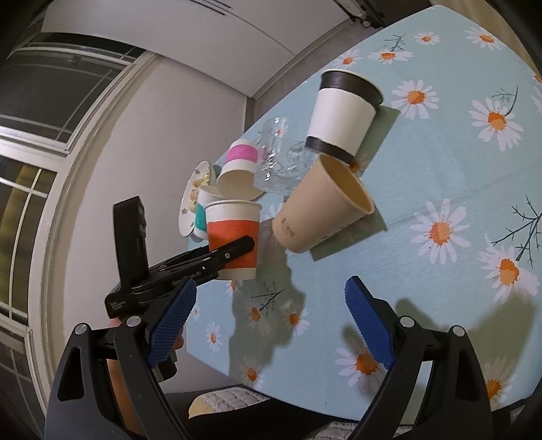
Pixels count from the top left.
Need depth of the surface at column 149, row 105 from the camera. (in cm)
85.4 cm
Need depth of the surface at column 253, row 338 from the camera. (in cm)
27.3 cm
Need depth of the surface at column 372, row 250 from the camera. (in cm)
17.7 cm
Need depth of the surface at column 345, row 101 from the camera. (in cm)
16.2 cm
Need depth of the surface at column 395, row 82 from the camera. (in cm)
17.4 cm
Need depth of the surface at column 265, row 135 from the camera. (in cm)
23.7 cm
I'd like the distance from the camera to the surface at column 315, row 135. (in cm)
19.0 cm
